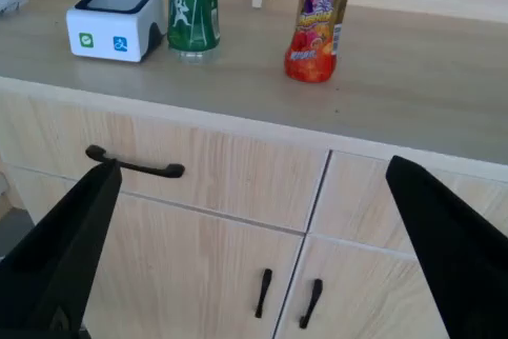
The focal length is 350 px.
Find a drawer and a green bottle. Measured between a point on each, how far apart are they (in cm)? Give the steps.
Drawer: pixel (251, 177), depth ≈ 41.8 cm
Green bottle: pixel (194, 35), depth ≈ 42.6 cm
Offset in the image plane ≈ 18.8 cm
Depth offset = 42.6 − 41.8 = 0.8 cm
Total distance = √(offset in the image plane² + depth offset²) = √(18.8² + 0.8²) = 18.8 cm
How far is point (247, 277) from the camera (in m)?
0.583
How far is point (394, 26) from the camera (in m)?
0.591
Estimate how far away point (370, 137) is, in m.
0.351
